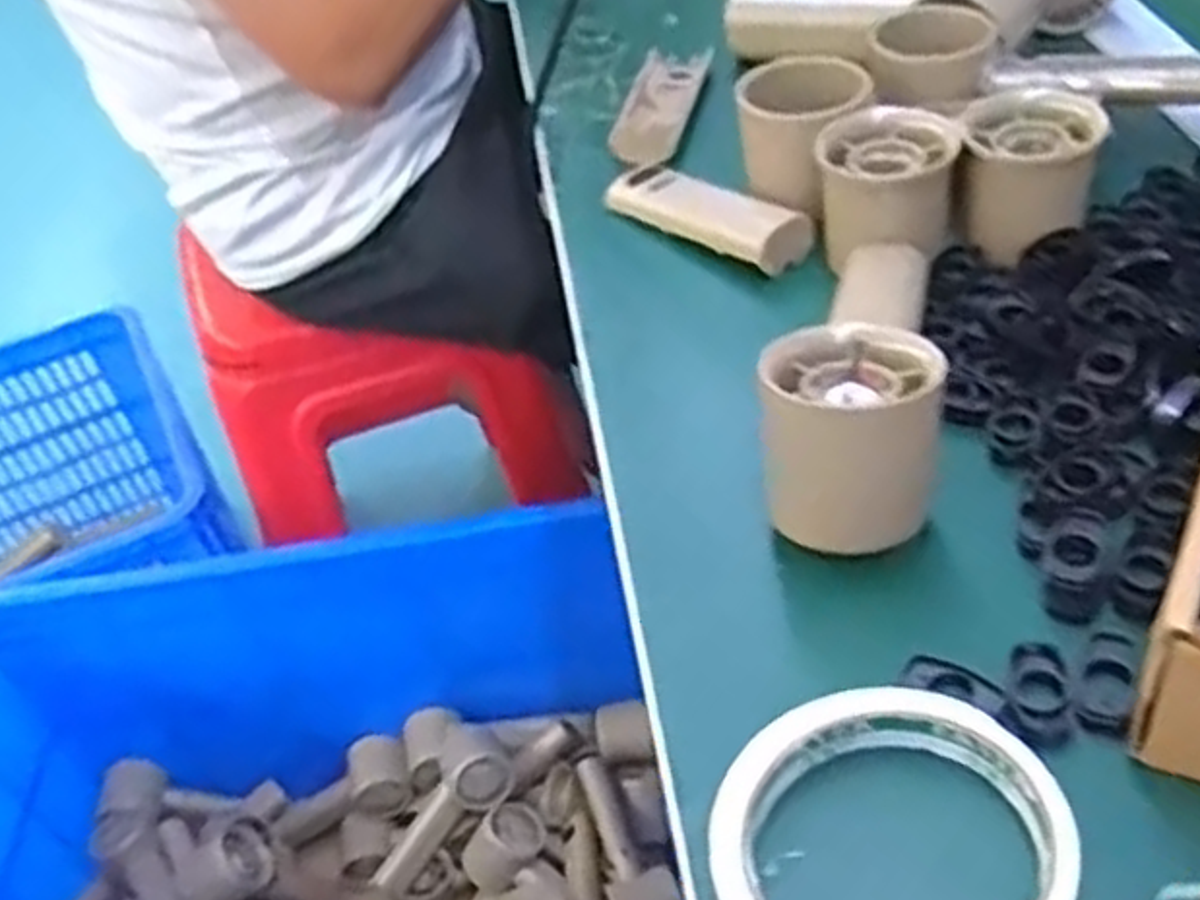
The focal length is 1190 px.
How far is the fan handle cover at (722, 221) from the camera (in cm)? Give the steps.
Edges: (617, 176), (808, 254)
Physical span ≈ 9.4 cm
Span in the image = √((808 − 617)² + (254 − 176)²) = 206 px
Distance from the camera = focal length × physical span ÷ span in the image = 1190 × 9.4 ÷ 206 = 54.3 cm
